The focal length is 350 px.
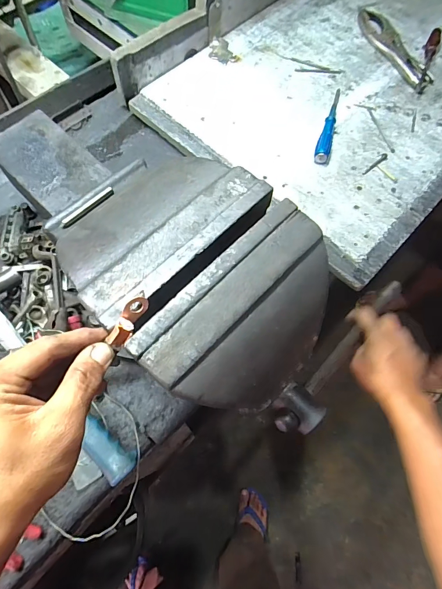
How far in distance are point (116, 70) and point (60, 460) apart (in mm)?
688

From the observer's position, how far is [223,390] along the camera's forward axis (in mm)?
280

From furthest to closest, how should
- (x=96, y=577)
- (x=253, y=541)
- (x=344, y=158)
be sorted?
(x=253, y=541) → (x=96, y=577) → (x=344, y=158)

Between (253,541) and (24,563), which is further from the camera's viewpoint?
(253,541)

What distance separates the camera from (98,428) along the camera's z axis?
43.9 cm

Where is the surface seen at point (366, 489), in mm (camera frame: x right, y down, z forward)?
(516, 696, 1228)

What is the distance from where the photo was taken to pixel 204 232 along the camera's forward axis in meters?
0.30

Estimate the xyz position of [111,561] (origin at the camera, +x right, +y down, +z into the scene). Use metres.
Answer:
(-0.261, 0.639, 0.825)

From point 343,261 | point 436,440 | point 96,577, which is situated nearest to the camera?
point 436,440

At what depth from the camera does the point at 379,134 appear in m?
0.69

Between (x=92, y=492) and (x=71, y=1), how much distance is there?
1.30m

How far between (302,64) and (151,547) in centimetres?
141.9

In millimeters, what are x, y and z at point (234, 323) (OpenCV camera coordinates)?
(11, 24, 277)

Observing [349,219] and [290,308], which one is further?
[349,219]

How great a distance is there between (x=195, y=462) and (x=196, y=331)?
1.13 meters

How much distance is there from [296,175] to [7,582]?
73.6 cm

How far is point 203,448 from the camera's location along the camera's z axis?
4.160 ft

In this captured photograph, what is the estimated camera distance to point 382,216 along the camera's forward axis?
2.042ft

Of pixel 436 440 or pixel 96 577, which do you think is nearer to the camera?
pixel 436 440

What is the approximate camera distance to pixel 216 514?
1.20m

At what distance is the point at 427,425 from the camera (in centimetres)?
39.5

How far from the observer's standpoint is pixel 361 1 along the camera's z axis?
0.86 meters

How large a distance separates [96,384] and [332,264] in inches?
18.13
